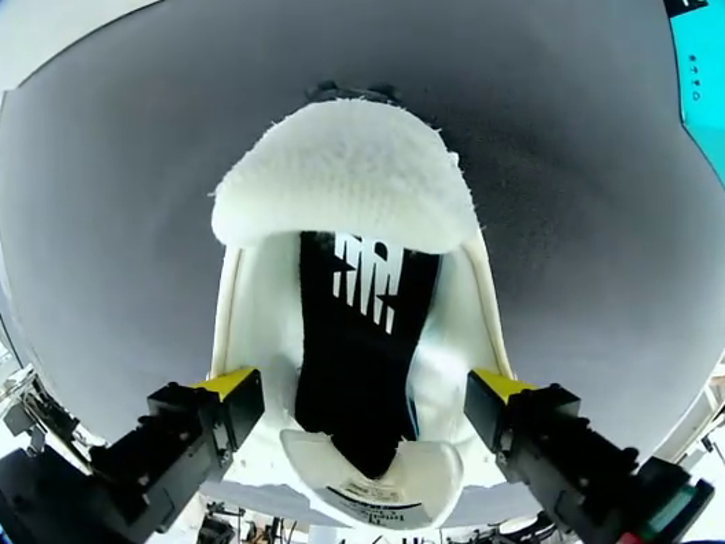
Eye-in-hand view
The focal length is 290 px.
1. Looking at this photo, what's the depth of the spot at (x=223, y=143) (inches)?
5.5 in.
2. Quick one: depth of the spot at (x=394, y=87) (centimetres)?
12.5 cm.
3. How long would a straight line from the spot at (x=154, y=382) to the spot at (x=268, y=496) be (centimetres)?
24.1 cm.
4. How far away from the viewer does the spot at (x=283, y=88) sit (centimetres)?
12.7 cm.
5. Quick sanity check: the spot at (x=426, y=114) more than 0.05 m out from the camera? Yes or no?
Yes.
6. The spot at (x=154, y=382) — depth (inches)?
8.9 in.
